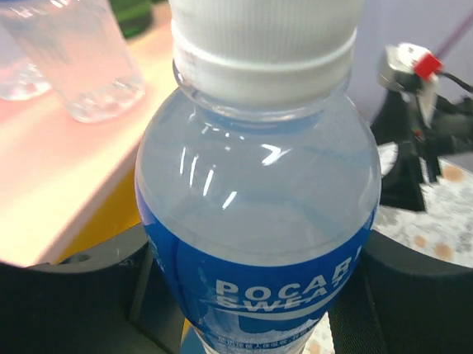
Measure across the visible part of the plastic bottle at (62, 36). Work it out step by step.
Actual size ≈ 5.8 cm
Edge pixels: (26, 52), (112, 15)
Size in the image = sqrt((112 - 26)^2 + (52 - 15)^2) = 94 px
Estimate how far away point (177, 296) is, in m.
0.082
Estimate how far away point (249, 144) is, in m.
0.063
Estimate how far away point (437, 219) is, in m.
0.595
